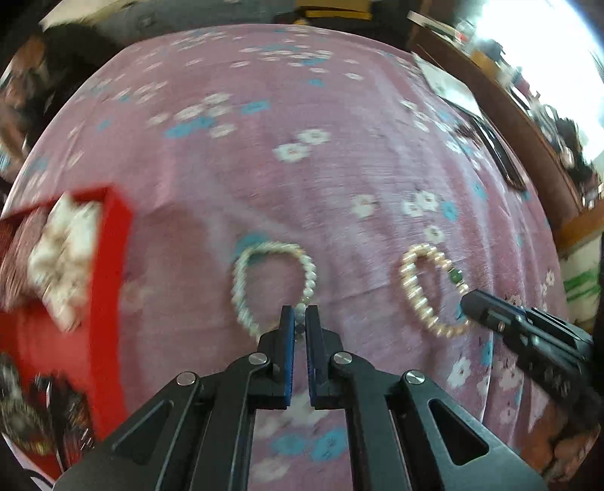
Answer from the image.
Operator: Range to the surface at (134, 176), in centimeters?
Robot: Depth: 15.2 centimeters.
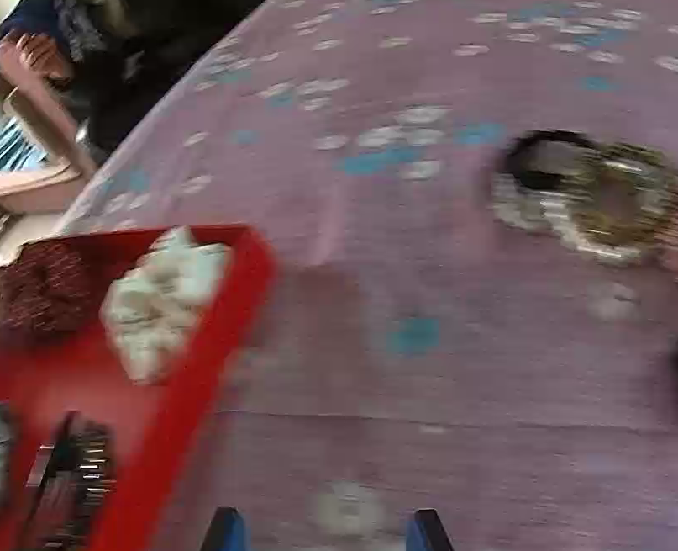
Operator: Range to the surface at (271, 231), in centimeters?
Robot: Depth: 32.4 centimeters.
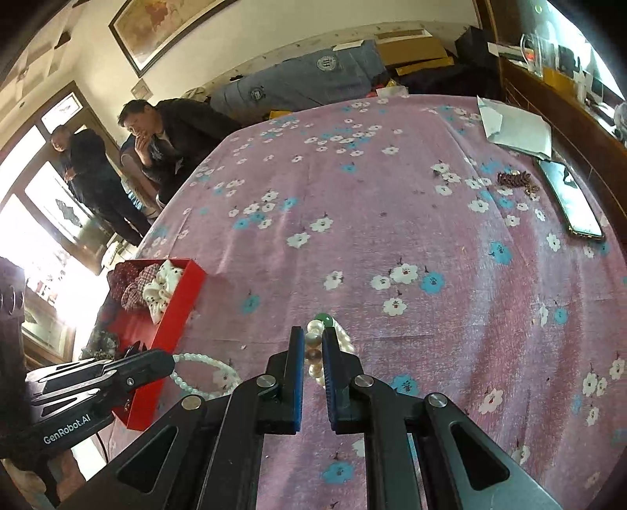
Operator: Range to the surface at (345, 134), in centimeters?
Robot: Depth: 40.9 centimeters.
